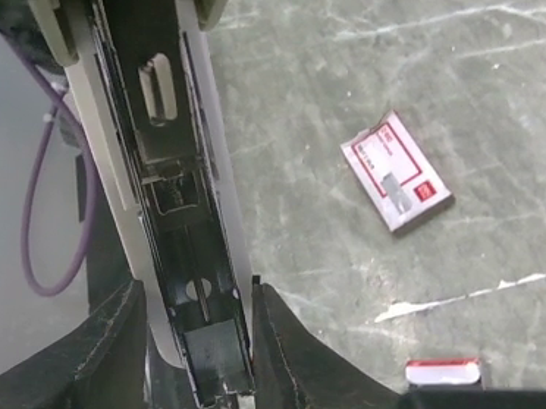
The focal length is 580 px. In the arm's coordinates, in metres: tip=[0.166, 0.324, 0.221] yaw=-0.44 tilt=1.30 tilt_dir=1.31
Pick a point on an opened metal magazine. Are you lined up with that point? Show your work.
Opened metal magazine: at (166, 141)
Going straight down, the gripper lands at: (200, 296)
Offset right in the image ~ 0.014 m (measured parallel to the ground, though from here the point appears left of the landing spot)
Offset up in the image ~ 0.026 m
Image right, in the arm's axes = (cos(yaw), sin(yaw)) = (cos(-0.44), sin(-0.44)) = (0.905, -0.426)
Image up, in the arm's axes = (-sin(yaw), cos(yaw)) = (0.426, 0.905)
Move = offset right * image right + offset up * image up = 0.014 * (0.905, -0.426) + 0.026 * (0.426, 0.905) = (0.024, 0.018) m
New position = tip + move = (0.166, 0.324) + (0.024, 0.018) = (0.190, 0.342) m
Distance to move = sqrt(0.024**2 + 0.018**2) = 0.030 m
Lined up (within 0.02 m)? 0.030 >= 0.02, so no
